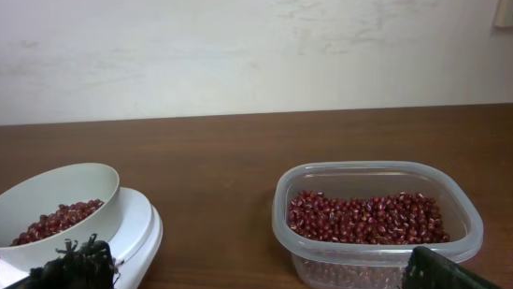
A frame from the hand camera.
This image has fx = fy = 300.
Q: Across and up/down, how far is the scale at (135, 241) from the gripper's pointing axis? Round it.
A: 12 centimetres to the left, 13 centimetres down
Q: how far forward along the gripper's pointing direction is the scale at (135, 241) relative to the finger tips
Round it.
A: 16 centimetres
